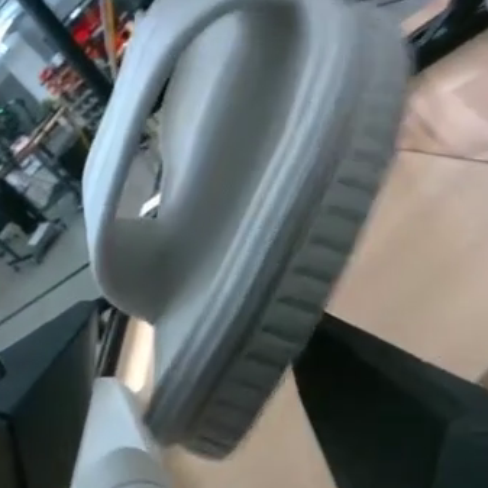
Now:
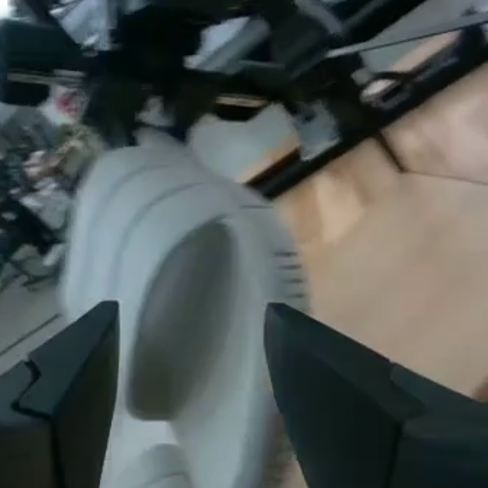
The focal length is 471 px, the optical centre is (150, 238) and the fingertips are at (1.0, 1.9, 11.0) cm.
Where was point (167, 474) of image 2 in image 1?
[127, 481]
